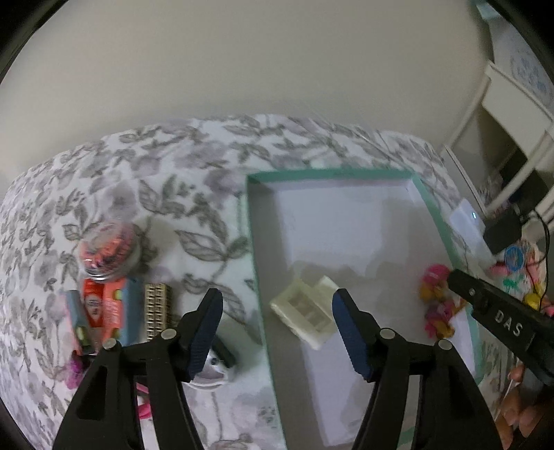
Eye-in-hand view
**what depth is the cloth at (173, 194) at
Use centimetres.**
The camera is 22.7 cm from the cloth at (173, 194).

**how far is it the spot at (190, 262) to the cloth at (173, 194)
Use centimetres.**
Estimated: 9.1 cm.

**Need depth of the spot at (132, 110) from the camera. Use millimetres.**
Its depth is about 276 mm.

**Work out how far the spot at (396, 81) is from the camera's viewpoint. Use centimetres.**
Roughly 25.6 cm from the viewpoint.

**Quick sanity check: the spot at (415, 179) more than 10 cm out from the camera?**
yes

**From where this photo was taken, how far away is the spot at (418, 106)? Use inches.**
It's roughly 11.4 in from the lens.

